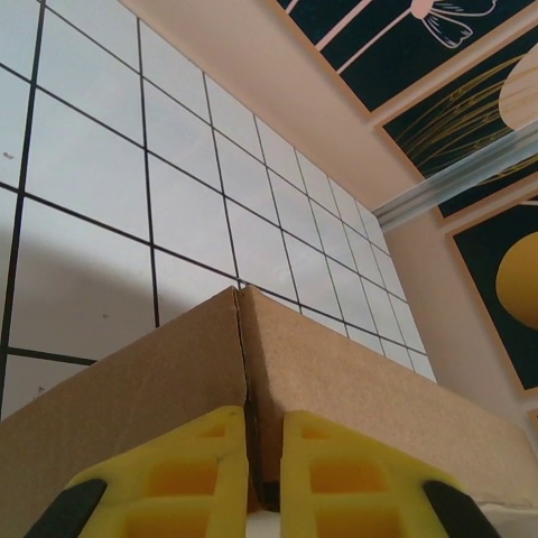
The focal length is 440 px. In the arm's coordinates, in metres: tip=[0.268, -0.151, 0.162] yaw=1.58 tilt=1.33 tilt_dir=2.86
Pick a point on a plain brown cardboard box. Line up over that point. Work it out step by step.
Plain brown cardboard box: at (241, 346)
Spot straight below the gripper: (30, 507)
Offset right in the picture ~ -0.005 m, after correcting for the viewing angle (in raw pixels, the point is right of the landing spot)
Offset up in the picture ~ 0.018 m
Picture right, in the arm's axes = (cos(yaw), sin(yaw)) = (cos(1.58), sin(1.58)) = (-0.009, 1.000)
Picture up, in the arm's axes = (-sin(yaw), cos(yaw)) = (-1.000, -0.009)
Move = offset right * picture right + offset up * picture up = -0.005 * (-0.009, 1.000) + 0.018 * (-1.000, -0.009) = (-0.018, -0.005) m
Goal = tip + move = (0.268, -0.151) + (-0.018, -0.005) = (0.250, -0.156) m
Distance to move = sqrt((-0.018)**2 + (-0.005)**2) = 0.019 m
Lined up before the move (within 0.02 m)? 0.019 < 0.02, so yes
